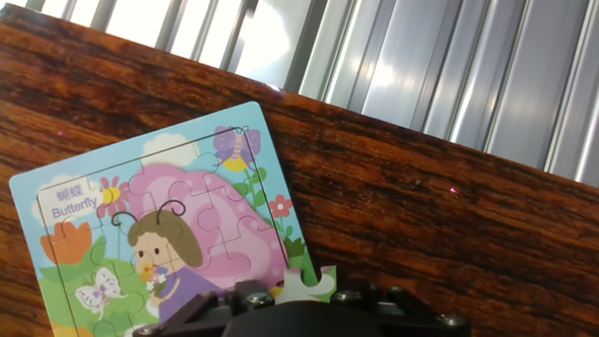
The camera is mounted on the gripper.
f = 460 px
is the camera less than 40 cm away from point (261,2)
(yes/no)
Yes.
Need depth of point (576,41) from the camera. (in centimetres)
27.7
Estimate the camera's range to point (205,39). (in centimetres)
27.3
